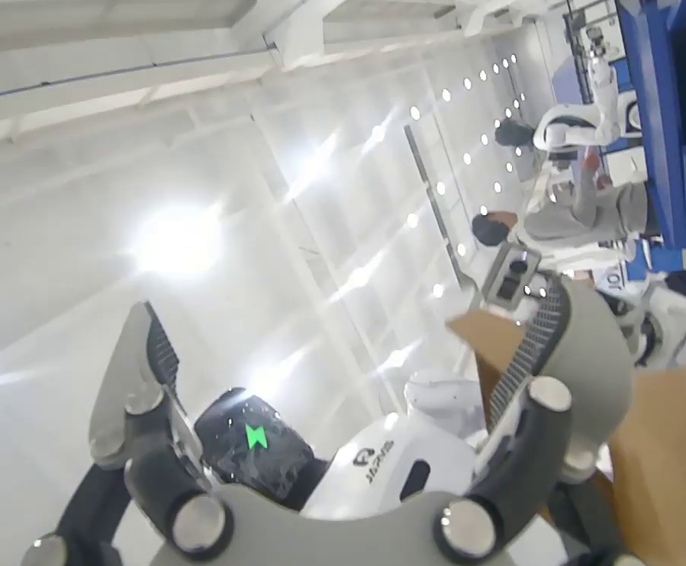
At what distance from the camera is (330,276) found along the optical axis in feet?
15.660

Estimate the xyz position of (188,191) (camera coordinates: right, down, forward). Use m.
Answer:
(-1.665, -1.022, 3.918)

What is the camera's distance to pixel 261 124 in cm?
446.3

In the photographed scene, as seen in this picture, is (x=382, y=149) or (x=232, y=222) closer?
(x=232, y=222)

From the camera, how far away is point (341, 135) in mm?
5170

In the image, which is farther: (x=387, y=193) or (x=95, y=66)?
(x=387, y=193)

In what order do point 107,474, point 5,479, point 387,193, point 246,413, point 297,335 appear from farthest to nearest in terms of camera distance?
point 387,193 → point 297,335 → point 5,479 → point 246,413 → point 107,474

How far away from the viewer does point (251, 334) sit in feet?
13.495

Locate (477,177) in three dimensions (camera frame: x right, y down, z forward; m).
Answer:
(2.575, -1.988, 6.903)

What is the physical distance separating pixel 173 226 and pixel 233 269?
0.795m

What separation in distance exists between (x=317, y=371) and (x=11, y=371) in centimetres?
306.1

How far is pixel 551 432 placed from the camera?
3.09 inches

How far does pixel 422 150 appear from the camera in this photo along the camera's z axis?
19.937 feet

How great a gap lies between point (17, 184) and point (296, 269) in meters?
2.917

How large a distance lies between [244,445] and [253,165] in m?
4.234

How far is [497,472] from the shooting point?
0.238 ft

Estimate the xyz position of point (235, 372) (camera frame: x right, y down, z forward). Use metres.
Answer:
(-1.135, 0.977, 3.967)

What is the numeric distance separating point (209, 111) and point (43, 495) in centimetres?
419.3

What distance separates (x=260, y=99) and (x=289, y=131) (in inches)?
20.73

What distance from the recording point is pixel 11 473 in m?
2.807

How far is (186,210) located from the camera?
3.891 metres

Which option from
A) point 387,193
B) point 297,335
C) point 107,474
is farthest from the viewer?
point 387,193

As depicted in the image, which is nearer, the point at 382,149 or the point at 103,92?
the point at 103,92
